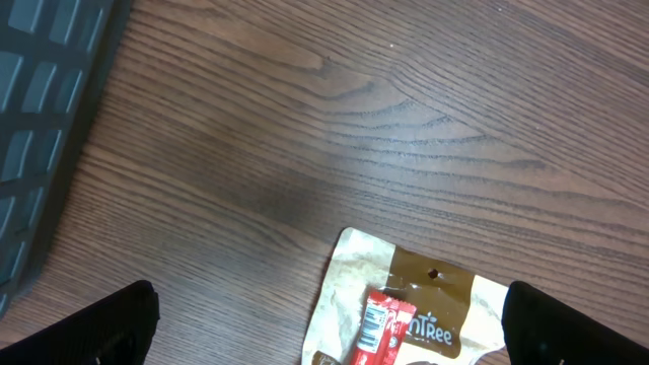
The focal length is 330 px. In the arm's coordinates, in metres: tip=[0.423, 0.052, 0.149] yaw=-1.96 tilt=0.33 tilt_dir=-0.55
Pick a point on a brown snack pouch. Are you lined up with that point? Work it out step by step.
Brown snack pouch: at (453, 334)
Spot straight below the gripper: (314, 202)
Gap right in the picture ~ 0.106 m
Gap up in the picture ~ -0.098 m
Picture right, in the arm's axes = (cos(yaw), sin(yaw)) = (cos(-1.96), sin(-1.96)) = (-0.379, -0.925)
Picture up, in the arm's axes = (-sin(yaw), cos(yaw)) = (0.925, -0.379)
Move = gap right * picture right + gap up * picture up = 0.106 * (-0.379, -0.925) + (-0.098) * (0.925, -0.379) = (-0.131, -0.061) m
Goal = tip + move = (0.423, 0.052) + (-0.131, -0.061) = (0.292, -0.009) m
Distance to move = sqrt((-0.131)**2 + (-0.061)**2) = 0.145 m
Lined up (within 0.02 m)? 0.145 >= 0.02, so no
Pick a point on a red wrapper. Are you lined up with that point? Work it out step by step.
Red wrapper: at (388, 312)
Spot straight below the gripper: (314, 202)
Gap right in the picture ~ 0.052 m
Gap up in the picture ~ -0.073 m
Picture right, in the arm's axes = (cos(yaw), sin(yaw)) = (cos(-1.96), sin(-1.96)) = (-0.379, -0.925)
Picture up, in the arm's axes = (-sin(yaw), cos(yaw)) = (0.925, -0.379)
Move = gap right * picture right + gap up * picture up = 0.052 * (-0.379, -0.925) + (-0.073) * (0.925, -0.379) = (-0.087, -0.020) m
Goal = tip + move = (0.423, 0.052) + (-0.087, -0.020) = (0.336, 0.032) m
Distance to move = sqrt((-0.087)**2 + (-0.020)**2) = 0.089 m
Lined up (within 0.02 m)? 0.089 >= 0.02, so no
